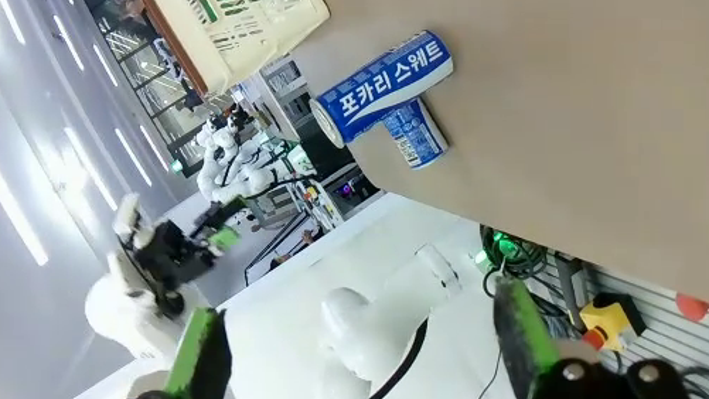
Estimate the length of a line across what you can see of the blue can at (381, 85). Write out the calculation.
Real span ≈ 4.9 cm
Opposite edges: (367, 63), (397, 108)
Span in pixels = √((397 − 367)² + (108 − 63)²) = 54 px
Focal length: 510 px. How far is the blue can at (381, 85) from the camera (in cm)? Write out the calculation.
Depth = focal length × real span / span in pixels = 510 × 4.9 / 54 = 46.3 cm
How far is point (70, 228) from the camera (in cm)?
397.0
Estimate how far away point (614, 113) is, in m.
0.32
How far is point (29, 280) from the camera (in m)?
2.75
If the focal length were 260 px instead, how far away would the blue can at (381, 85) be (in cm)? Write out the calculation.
Depth = focal length × real span / span in pixels = 260 × 4.9 / 54 = 23.6 cm
